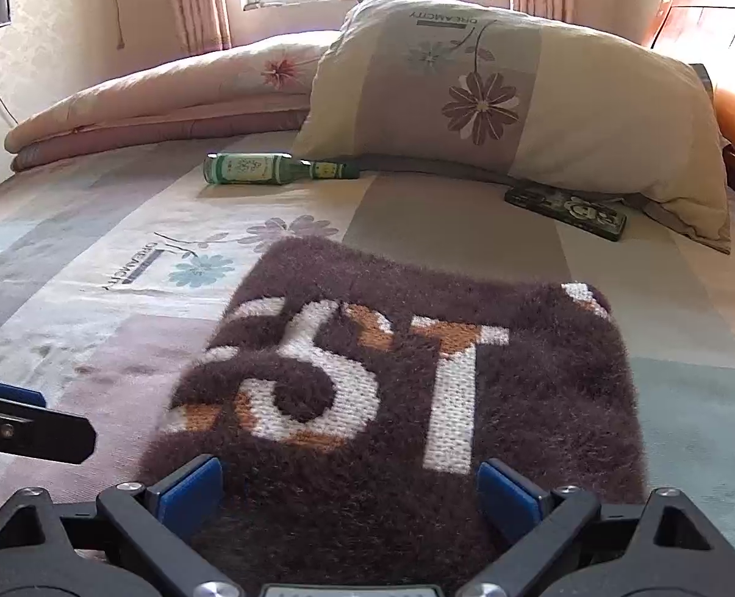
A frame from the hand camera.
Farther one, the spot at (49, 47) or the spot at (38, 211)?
spot at (49, 47)
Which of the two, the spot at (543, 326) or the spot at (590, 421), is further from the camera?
spot at (543, 326)
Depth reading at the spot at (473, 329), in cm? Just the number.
26.9
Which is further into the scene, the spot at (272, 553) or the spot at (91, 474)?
spot at (91, 474)
